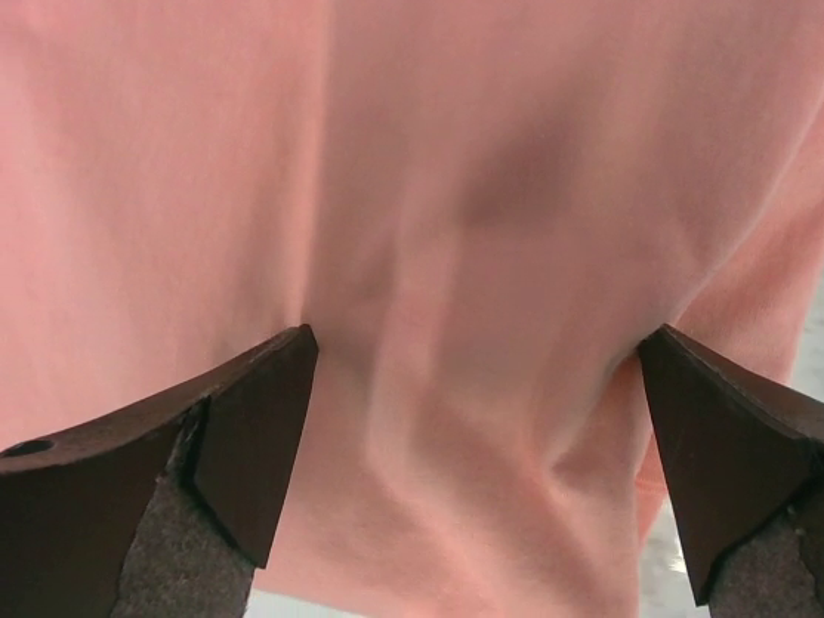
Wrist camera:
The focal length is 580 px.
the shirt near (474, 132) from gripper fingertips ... 5 centimetres.
